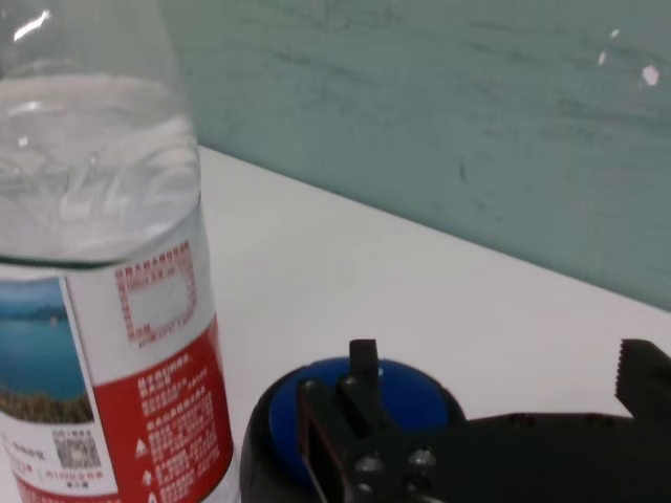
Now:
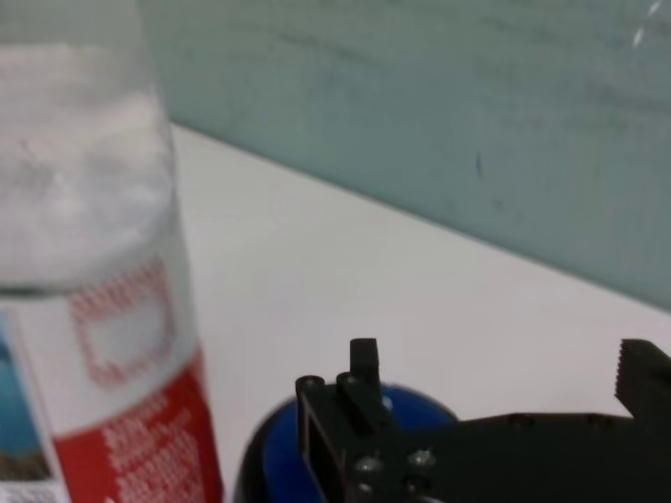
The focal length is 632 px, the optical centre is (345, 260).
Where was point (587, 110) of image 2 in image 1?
[558, 123]
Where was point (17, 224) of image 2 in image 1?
[77, 210]
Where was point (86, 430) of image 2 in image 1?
[124, 379]
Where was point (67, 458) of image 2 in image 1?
[108, 403]
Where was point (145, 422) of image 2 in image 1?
[171, 376]
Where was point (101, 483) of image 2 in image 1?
[134, 427]
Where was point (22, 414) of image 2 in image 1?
[74, 364]
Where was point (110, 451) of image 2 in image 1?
[142, 399]
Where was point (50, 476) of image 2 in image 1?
[90, 419]
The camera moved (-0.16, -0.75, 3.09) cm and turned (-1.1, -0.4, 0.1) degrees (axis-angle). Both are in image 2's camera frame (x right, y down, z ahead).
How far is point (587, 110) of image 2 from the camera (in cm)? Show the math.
Match in image 1: (558, 123)
Lens distortion: small
Without the rotation = (558, 123) rotated by (1.1, 0.4, -0.1) degrees = (564, 110)
Shift in x = 564 - 587 = -23 px
Pixels from centre = 564 - 345 = 219 px
Depth = (focal length * move right - pixels from centre * move ahead) / shift = (632 * (-0.16) - 219 * 3.09) / (-23) = (-101.12 - 676.71) / (-23) = -777.83 / (-23) = 33.8 cm
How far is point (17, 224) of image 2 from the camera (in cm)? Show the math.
Match in image 1: (77, 210)
Lens distortion: small
Without the rotation = (77, 210) rotated by (1.1, 0.4, -0.1) degrees = (82, 198)
Shift in x = 82 - 17 = 65 px
Pixels from centre = 82 - 345 = -263 px
Depth = (focal length * move right - pixels from centre * move ahead) / shift = (632 * (-0.16) - (-263) * 3.09) / 65 = (-101.12 - (-812.67)) / 65 = 711.55 / 65 = 10.9 cm
